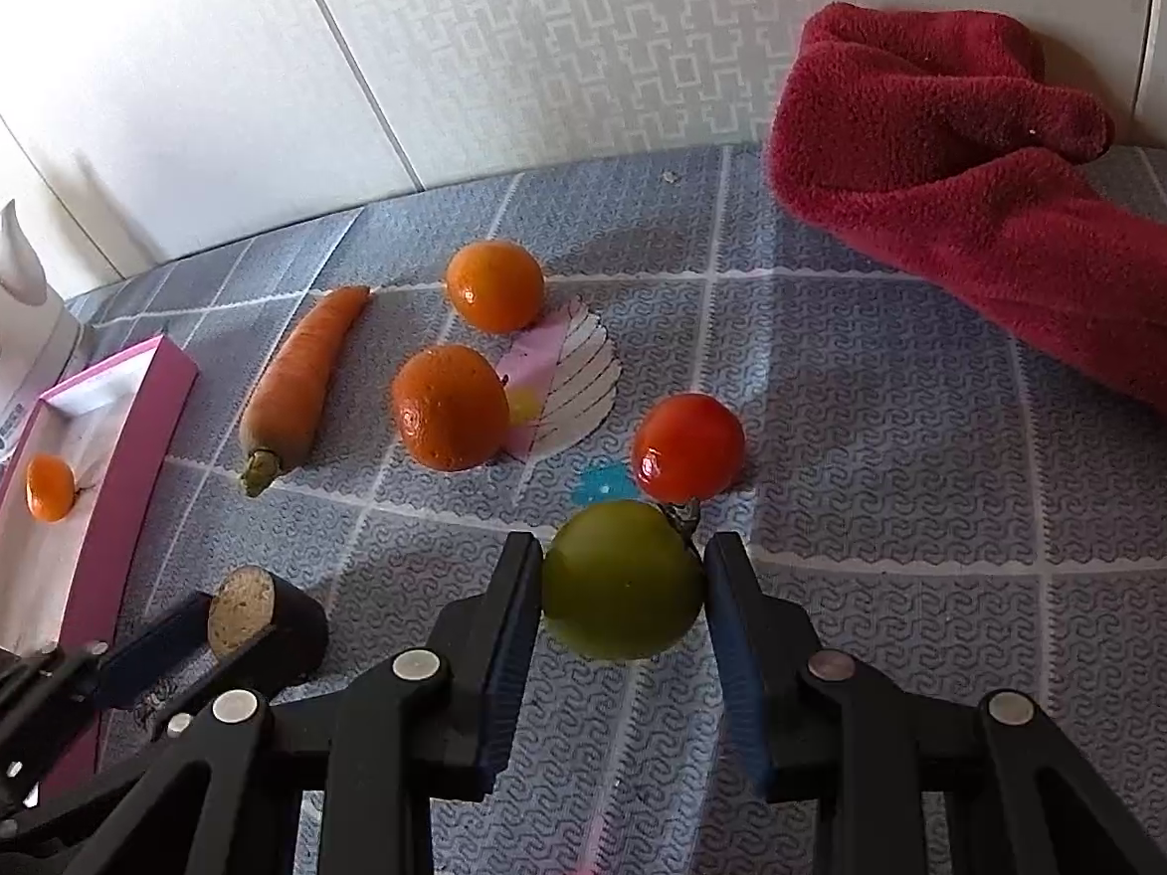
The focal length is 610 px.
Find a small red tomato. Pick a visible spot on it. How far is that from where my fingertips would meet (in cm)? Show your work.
Where the fingertips would meet: pixel (627, 554), depth ≈ 12.9 cm
Small red tomato: pixel (686, 452), depth ≈ 15.5 cm
Ahead = object depth - fingertip depth = 15.5 - 12.9 = 2.6 cm
Right of the fingertips ≈ 1.5 cm
Down from the fingertips ≈ -1.9 cm
Straight-line distance = √(ahead² + right² + down²) = √(2.6² + 1.5² + (-1.9)²) = 3.6 cm
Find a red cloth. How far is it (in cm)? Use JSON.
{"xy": [919, 138], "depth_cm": 15.0}
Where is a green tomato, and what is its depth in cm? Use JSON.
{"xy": [621, 578], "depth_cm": 11.0}
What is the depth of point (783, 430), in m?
0.173
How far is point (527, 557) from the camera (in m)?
0.110
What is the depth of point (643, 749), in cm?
13.0
